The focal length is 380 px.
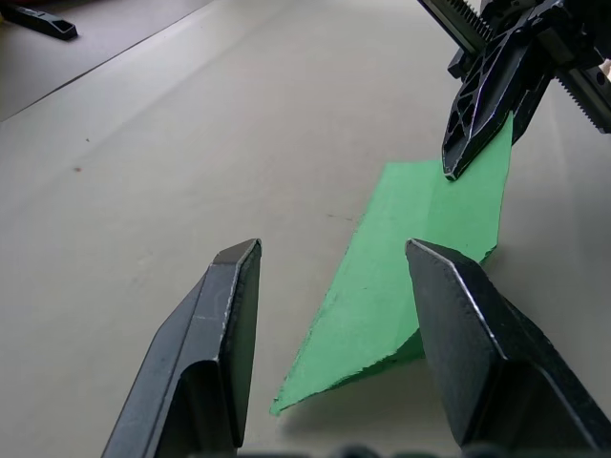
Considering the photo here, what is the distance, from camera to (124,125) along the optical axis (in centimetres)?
24.1

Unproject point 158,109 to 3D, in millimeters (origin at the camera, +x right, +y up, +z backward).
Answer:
(-100, 81, -256)

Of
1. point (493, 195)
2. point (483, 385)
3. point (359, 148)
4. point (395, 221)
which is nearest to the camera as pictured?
point (483, 385)

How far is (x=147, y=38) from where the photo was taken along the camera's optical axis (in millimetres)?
315

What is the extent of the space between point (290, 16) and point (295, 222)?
0.852ft

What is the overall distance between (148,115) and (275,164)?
94 millimetres

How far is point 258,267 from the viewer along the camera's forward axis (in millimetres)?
90

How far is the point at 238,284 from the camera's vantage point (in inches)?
2.80

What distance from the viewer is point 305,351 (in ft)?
0.51

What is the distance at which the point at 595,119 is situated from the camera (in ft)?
0.60

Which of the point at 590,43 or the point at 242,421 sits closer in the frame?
the point at 242,421

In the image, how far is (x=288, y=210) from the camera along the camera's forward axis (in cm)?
21.4

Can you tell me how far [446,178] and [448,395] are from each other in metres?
0.13

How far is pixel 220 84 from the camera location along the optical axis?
0.28m

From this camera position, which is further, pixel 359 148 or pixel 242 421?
pixel 359 148

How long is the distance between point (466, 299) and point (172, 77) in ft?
0.92

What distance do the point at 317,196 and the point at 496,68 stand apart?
0.364 feet

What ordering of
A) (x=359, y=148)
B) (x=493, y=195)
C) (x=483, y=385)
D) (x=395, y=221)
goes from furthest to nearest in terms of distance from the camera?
(x=359, y=148)
(x=395, y=221)
(x=493, y=195)
(x=483, y=385)

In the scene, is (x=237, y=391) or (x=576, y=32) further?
(x=576, y=32)

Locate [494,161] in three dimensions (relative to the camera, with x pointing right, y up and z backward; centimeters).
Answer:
(8.0, 2.8, -15.8)

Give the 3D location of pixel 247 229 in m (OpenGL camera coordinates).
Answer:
(-0.031, -0.001, -0.202)

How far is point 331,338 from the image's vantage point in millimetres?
158

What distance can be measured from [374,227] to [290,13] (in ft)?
0.90
